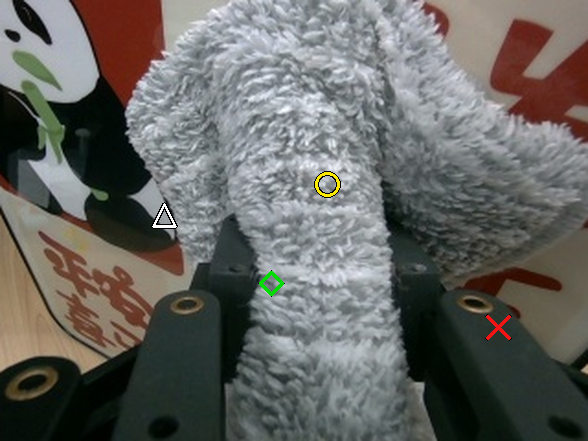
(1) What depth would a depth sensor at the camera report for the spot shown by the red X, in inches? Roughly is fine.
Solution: 3 inches
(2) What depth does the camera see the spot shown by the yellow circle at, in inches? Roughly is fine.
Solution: 3 inches
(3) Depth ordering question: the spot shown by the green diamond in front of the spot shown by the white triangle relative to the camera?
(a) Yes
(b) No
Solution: a
